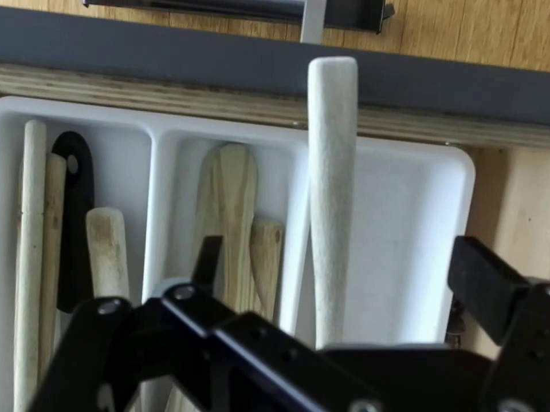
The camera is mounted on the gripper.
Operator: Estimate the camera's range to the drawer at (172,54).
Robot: 0.174m
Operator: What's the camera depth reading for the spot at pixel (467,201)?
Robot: 0.258m
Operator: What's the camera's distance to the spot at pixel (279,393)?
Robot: 0.077m
